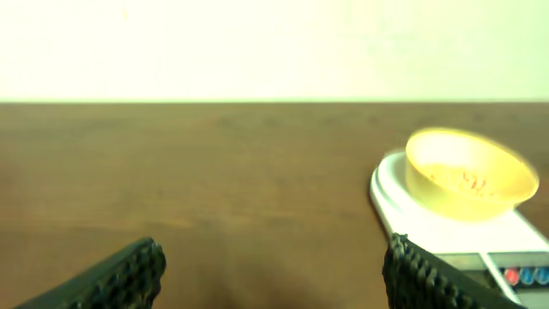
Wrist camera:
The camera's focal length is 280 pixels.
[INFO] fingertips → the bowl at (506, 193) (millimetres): 309
